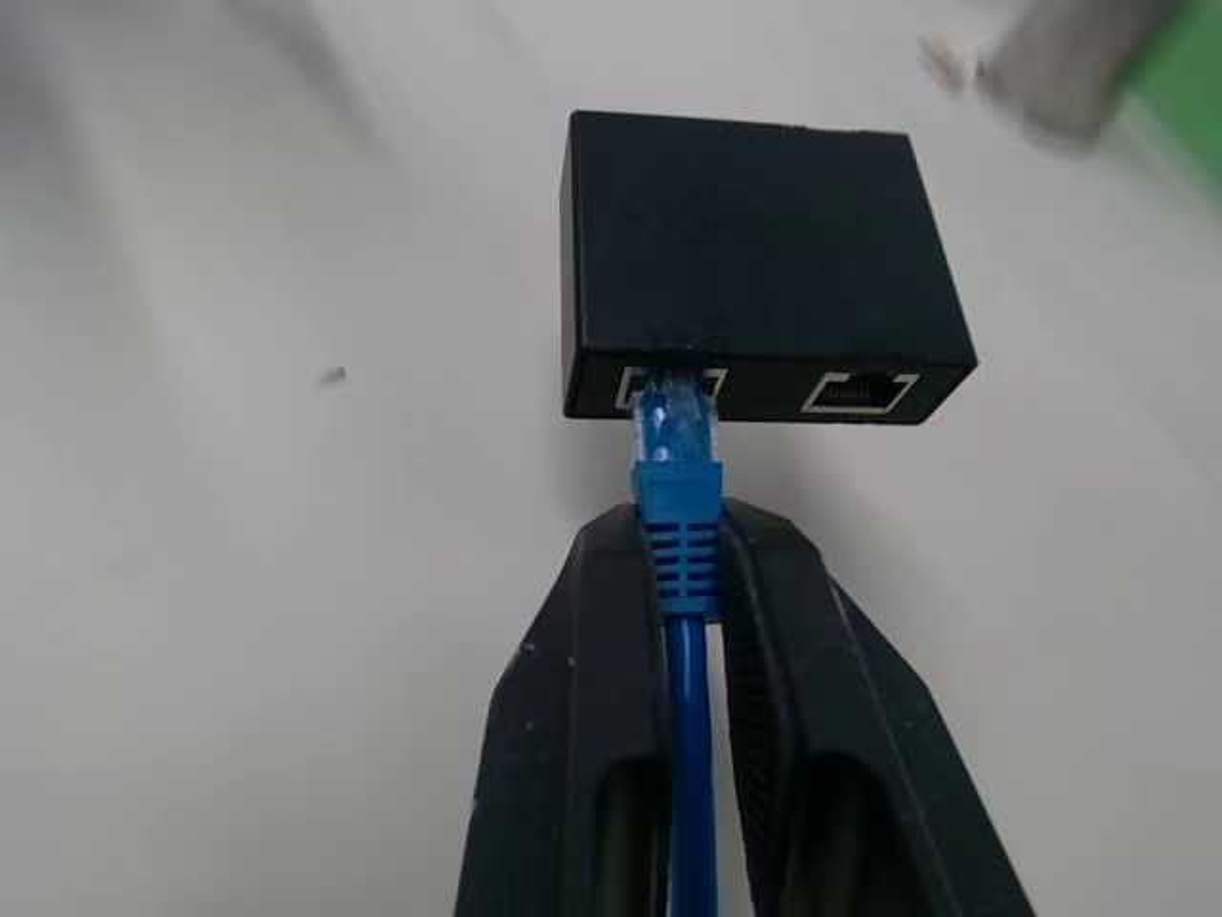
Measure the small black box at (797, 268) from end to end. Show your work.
True span ≈ 5.8 cm
Edge pixels: (562, 264), (950, 272)
Apparent span = √((950 − 562)² + (272 − 264)²) = 388 px
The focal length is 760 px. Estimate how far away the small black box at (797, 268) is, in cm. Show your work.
Depth = focal length × true span / apparent span = 760 × 5.8 / 388 = 11.4 cm
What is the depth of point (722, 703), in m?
0.13
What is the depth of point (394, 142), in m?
0.21
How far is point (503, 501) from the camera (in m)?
0.16
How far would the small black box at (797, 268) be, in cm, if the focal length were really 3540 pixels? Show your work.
Depth = focal length × true span / apparent span = 3540 × 5.8 / 388 = 52.9 cm
